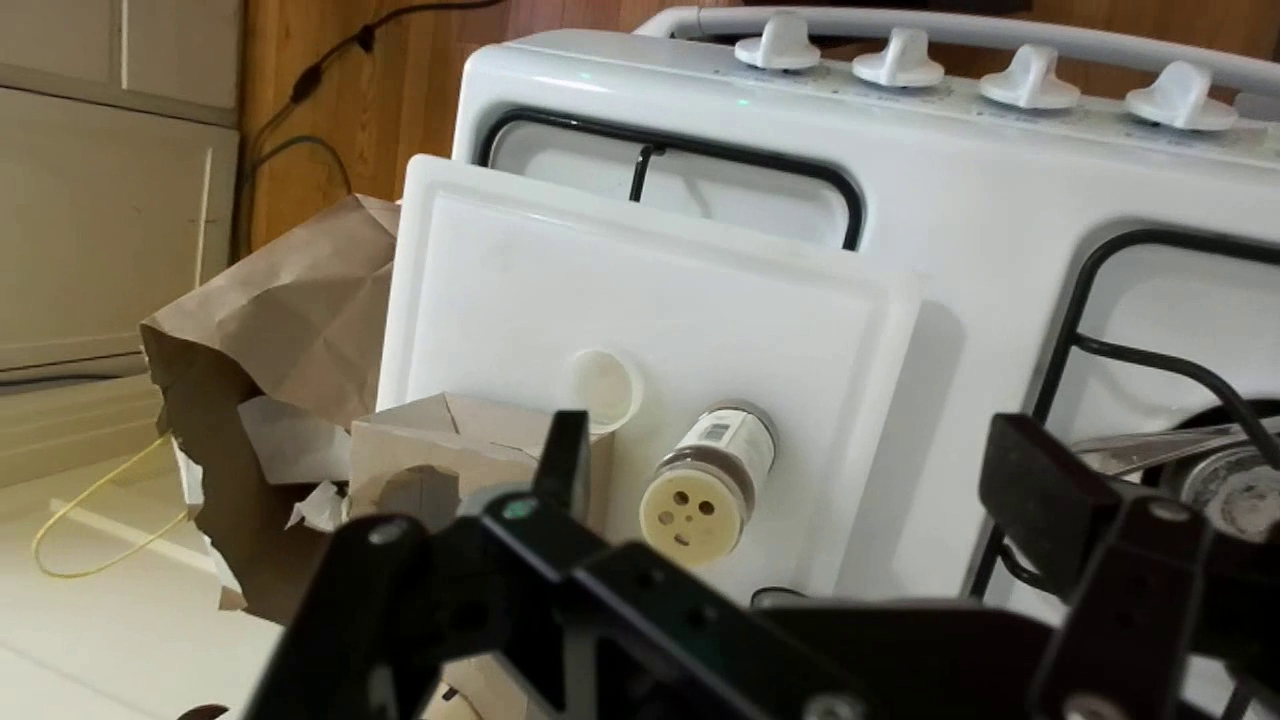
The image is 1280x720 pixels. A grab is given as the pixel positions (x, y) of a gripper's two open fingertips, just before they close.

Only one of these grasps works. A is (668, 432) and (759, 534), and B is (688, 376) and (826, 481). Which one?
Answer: A

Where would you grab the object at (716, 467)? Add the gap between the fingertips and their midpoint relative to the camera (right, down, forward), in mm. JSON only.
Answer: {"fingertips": [[650, 435], [777, 527]], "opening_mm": 64, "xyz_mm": [28, 49, 303]}

